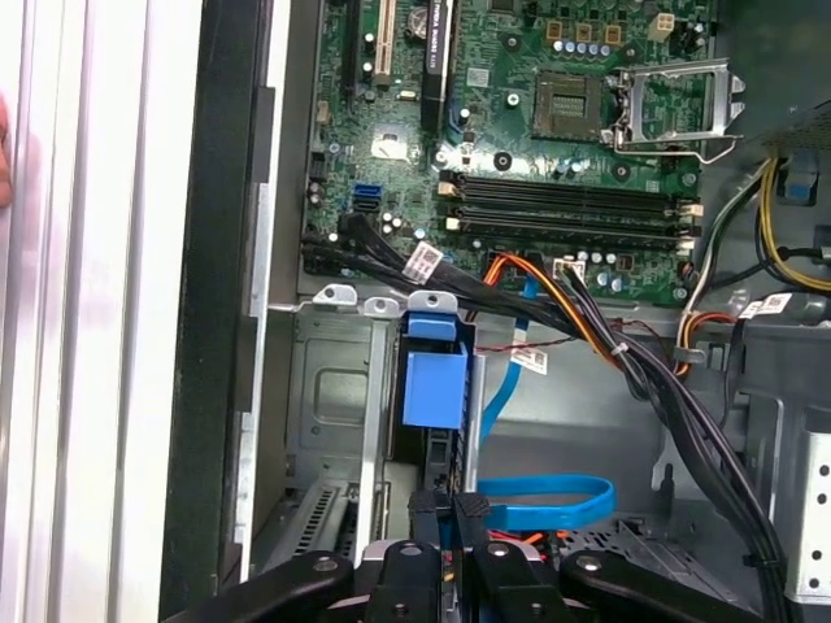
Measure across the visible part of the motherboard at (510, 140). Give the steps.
Real size ≈ 22.4 cm
Edges: (315, 127), (672, 151)
Size in pixels = √((672 − 315)² + (151 − 127)²) = 358 px
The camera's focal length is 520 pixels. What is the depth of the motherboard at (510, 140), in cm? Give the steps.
Distance from the camera = focal length × real size ÷ size in pixels = 520 × 22.4 ÷ 358 = 32.5 cm
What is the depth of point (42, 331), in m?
0.34
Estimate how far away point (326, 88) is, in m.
0.32
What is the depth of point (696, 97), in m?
0.32
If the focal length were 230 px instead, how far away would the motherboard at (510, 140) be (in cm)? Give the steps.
Distance from the camera = focal length × real size ÷ size in pixels = 230 × 22.4 ÷ 358 = 14.4 cm
